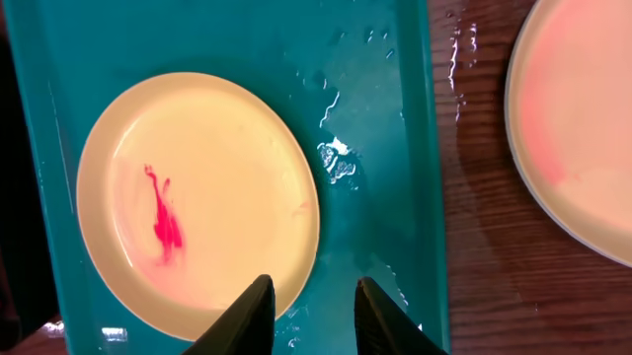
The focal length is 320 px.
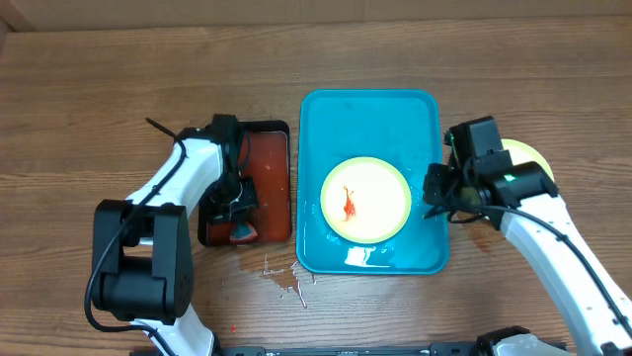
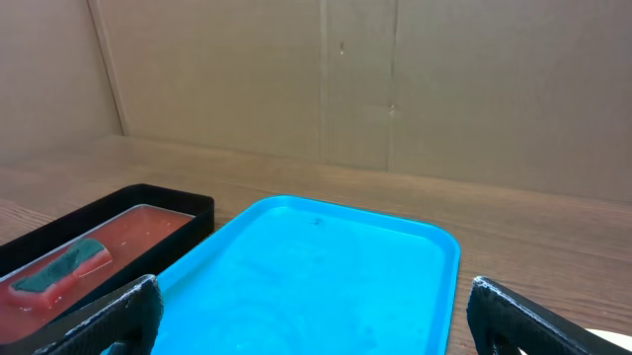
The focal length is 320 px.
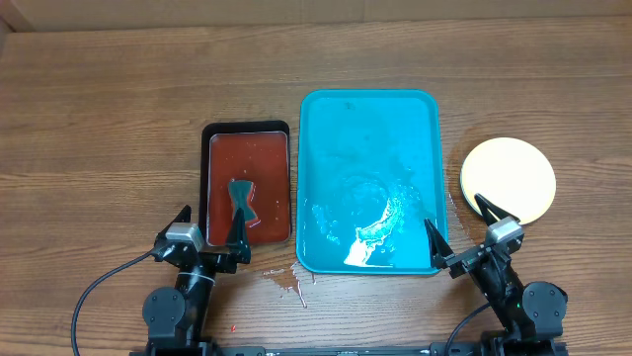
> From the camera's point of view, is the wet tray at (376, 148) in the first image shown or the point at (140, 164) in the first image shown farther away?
Ranking the point at (140, 164) in the first image shown and the wet tray at (376, 148) in the first image shown by depth, the farther comes out as the point at (140, 164) in the first image shown.
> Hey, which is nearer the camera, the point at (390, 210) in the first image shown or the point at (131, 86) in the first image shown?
Between the point at (390, 210) in the first image shown and the point at (131, 86) in the first image shown, the one more in the foreground is the point at (390, 210) in the first image shown.
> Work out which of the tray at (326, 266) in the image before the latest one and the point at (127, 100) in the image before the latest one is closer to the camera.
Weighing the tray at (326, 266) in the image before the latest one against the point at (127, 100) in the image before the latest one for camera distance, the nearer is the tray at (326, 266) in the image before the latest one.
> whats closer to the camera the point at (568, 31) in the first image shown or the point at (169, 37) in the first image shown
Checking the point at (568, 31) in the first image shown against the point at (169, 37) in the first image shown, the one with less depth is the point at (568, 31) in the first image shown.
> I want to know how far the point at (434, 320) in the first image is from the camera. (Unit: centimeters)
Relative to the camera, the point at (434, 320) in the first image sits at a depth of 19.6 cm.
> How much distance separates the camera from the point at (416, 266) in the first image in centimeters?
From where the picture was taken, the point at (416, 266) in the first image is about 20.2 cm away.
